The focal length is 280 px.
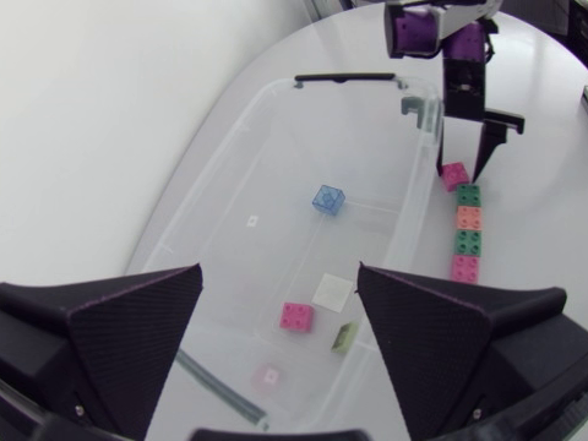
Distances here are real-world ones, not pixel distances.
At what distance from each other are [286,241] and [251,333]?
0.135m

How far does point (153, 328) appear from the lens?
0.218 feet

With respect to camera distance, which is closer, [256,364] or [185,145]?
[256,364]

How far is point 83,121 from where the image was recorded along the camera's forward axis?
1.246 feet

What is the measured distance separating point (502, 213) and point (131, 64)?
70.6 cm

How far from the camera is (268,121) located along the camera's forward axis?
291 mm

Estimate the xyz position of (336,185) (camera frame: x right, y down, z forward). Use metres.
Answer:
(0.062, -0.050, 0.400)

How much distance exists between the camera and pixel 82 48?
33.3 cm

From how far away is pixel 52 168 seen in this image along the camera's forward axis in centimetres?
33.7

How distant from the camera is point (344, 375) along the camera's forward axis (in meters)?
0.123

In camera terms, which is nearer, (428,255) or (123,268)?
(428,255)

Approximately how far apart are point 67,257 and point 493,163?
28.03 inches

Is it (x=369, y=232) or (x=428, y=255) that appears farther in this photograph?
(x=369, y=232)

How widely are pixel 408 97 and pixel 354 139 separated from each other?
0.095 meters

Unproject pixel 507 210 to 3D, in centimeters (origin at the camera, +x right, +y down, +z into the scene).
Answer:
(27.7, -0.7, 28.1)

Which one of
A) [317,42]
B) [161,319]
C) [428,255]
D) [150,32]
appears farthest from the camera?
[317,42]

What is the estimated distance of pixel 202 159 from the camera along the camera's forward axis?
0.566m

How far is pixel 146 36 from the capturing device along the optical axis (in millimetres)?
454

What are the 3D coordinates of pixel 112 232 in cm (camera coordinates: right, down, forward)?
(-35.9, 2.9, 46.6)

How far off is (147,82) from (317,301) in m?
0.552

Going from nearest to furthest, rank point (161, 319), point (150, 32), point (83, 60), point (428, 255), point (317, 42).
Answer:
point (161, 319) → point (428, 255) → point (83, 60) → point (150, 32) → point (317, 42)

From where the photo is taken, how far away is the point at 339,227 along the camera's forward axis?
0.367 m

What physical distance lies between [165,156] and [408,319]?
617 mm
